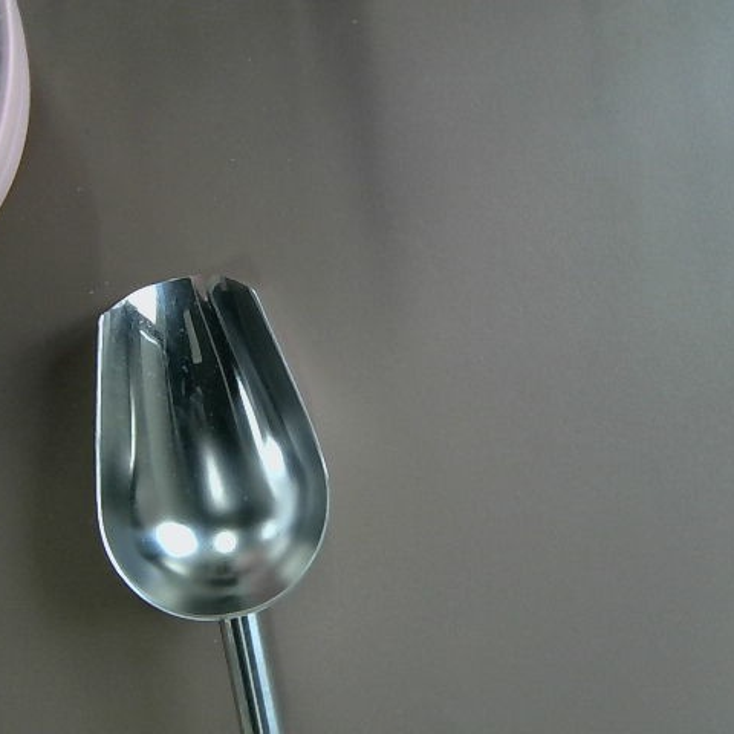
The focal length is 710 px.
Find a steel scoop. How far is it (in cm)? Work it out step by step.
Position in the image: (210, 462)
Edges: (98, 505), (326, 505)
Size in pixels = 326 - 98 = 228 px
True size ≈ 9.8 cm
Depth = focal length · true size / size in pixels = 710 · 9.8 / 228 = 30.5 cm
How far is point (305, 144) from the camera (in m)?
0.331
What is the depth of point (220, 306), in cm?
31.9
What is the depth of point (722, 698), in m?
0.360
